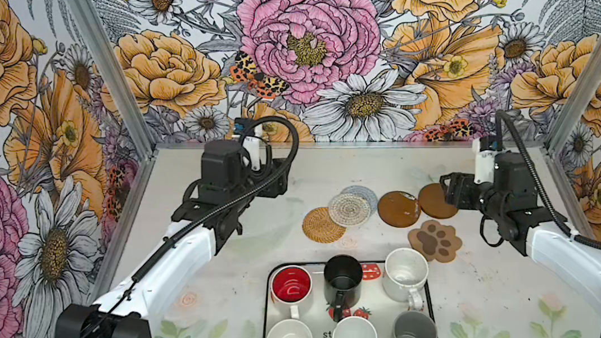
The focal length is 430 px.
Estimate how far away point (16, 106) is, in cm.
76.5
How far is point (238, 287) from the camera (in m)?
0.95
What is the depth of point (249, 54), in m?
1.07
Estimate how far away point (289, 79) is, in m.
1.12
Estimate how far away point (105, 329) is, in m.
0.47
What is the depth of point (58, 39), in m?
0.89
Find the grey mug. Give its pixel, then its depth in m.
(415, 333), 0.849 m
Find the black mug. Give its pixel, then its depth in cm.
(343, 274), 92.1 cm
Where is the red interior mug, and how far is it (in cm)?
(292, 284), 93.1 cm
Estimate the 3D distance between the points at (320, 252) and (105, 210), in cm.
54.8
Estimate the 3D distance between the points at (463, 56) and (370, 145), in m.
0.37
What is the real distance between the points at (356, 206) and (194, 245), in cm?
57.3
